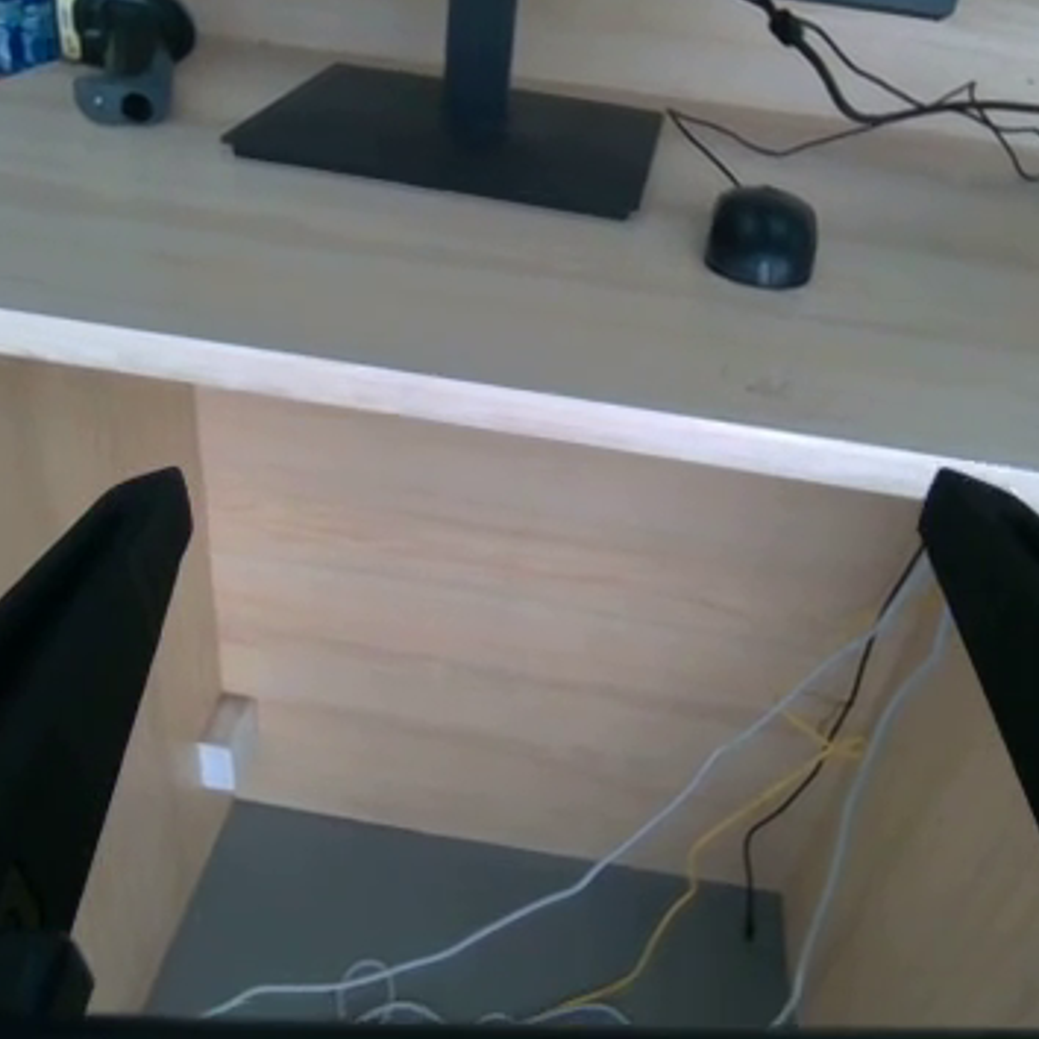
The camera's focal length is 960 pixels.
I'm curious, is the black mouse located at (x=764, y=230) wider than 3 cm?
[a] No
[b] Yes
b

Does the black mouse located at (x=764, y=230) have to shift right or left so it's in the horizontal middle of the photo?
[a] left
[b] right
a

